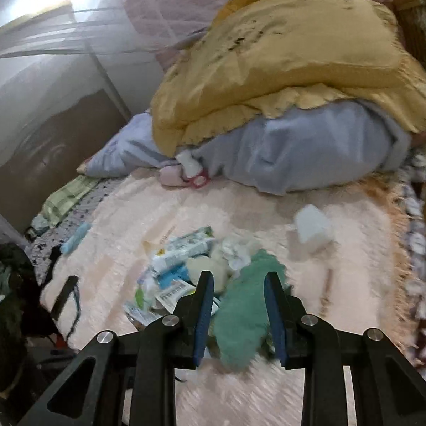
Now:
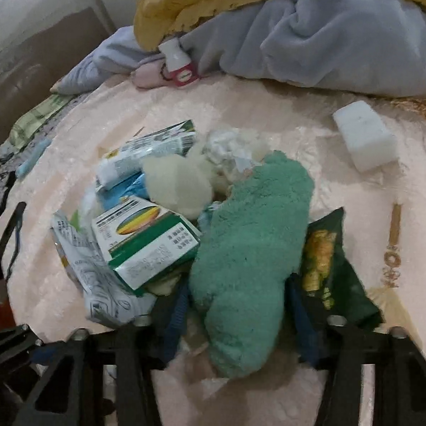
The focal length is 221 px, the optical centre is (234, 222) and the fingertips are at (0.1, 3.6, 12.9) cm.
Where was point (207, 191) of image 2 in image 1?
[224, 277]
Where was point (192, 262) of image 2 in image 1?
[215, 316]
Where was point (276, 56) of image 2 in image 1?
[257, 177]
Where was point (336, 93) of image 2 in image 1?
[303, 191]
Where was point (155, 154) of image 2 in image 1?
[190, 254]
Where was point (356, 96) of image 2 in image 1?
[317, 191]
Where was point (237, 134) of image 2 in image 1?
[239, 239]
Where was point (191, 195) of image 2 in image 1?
[216, 280]
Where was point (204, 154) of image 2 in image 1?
[220, 254]
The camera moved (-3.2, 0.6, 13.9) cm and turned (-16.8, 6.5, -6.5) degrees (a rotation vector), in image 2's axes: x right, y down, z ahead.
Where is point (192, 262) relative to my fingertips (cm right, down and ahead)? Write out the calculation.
Same point in image 1: (215, 316)
Lens distortion: too large to triangulate
Depth: about 11.8 cm
Right of the camera = (x - centre x) * depth / focal length = (192 - 234) * 11.8 / 221 = -2.2 cm
Down from the camera = (y - centre y) * depth / focal length = (262 - 222) * 11.8 / 221 = 2.1 cm
Offset = (right, down, depth) - fingertips = (-2.2, 2.1, 11.8) - (0.1, 3.6, 12.9) = (-2.3, -1.5, -1.1) cm
Between the fingers? maybe
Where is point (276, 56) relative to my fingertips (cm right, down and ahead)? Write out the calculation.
Same point in image 1: (257, 177)
Lens distortion: too large to triangulate
Depth: about 18.0 cm
Right of the camera: about 4.4 cm
Down from the camera: about -17.5 cm
Offset = (right, down, depth) - fingertips = (4.4, -17.5, 18.0) - (0.1, 3.6, 12.9) = (4.3, -21.1, 5.1) cm
Between the fingers? no
